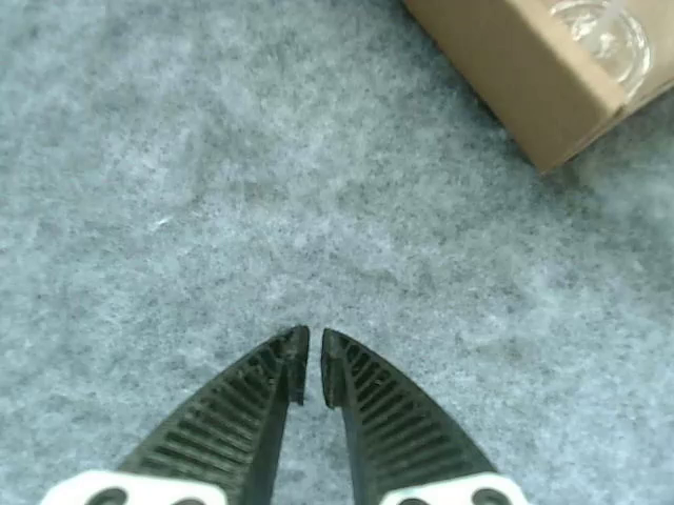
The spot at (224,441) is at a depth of 86 millimetres.
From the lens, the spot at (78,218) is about 144 millimetres away.
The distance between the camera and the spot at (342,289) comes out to 139 millimetres.
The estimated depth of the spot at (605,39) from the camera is 138 millimetres.
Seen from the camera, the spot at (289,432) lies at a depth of 133 millimetres.
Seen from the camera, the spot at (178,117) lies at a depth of 148 millimetres.
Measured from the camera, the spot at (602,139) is 143 millimetres away.
